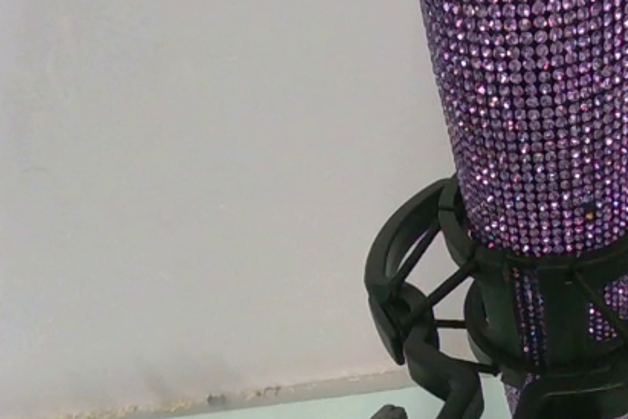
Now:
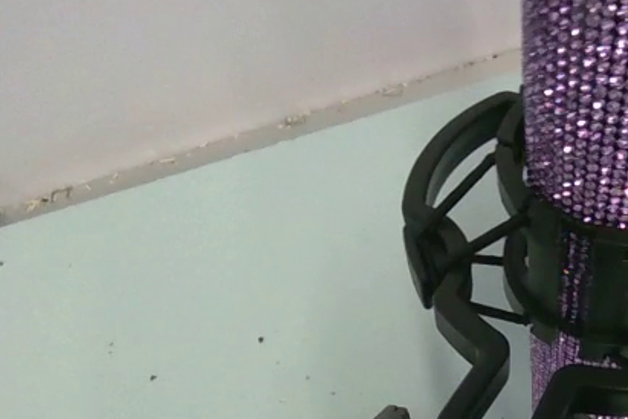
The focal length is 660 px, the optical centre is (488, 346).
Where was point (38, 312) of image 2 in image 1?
out of view
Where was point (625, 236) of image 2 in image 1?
moved
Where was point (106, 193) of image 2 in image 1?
[305, 396]
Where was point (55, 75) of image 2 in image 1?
[303, 318]
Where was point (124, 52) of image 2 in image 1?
[352, 310]
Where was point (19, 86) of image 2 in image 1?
[277, 321]
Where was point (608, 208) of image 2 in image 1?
moved
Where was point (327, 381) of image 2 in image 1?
out of view
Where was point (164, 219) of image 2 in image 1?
out of view
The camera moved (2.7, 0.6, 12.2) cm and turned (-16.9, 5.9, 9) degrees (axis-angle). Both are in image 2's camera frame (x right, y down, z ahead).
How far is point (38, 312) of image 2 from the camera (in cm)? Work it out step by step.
In image 1: out of view, so can't triangulate
Depth by eye: about 37.9 cm
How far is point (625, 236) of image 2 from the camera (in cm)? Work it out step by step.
In image 1: it moved, so can't triangulate
Depth by eye: about 12.8 cm
